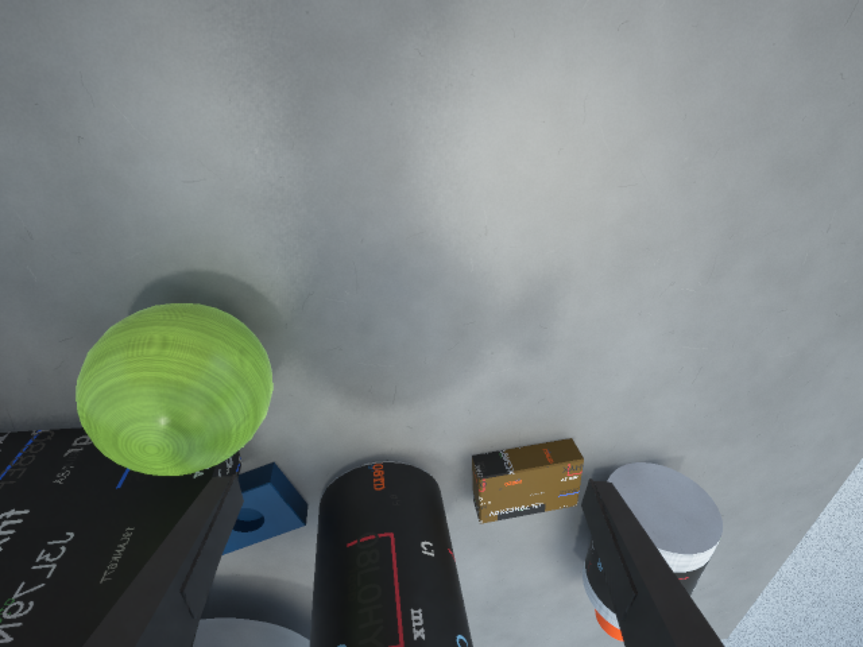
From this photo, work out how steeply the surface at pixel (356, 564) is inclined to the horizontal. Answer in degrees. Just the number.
90
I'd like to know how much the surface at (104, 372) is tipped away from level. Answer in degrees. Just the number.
52
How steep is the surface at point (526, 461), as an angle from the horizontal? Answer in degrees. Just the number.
89
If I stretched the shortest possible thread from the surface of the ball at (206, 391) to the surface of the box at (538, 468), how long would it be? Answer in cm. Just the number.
11.3
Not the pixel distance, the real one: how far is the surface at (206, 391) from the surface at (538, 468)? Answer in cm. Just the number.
16.5
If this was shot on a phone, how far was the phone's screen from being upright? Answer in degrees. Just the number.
58
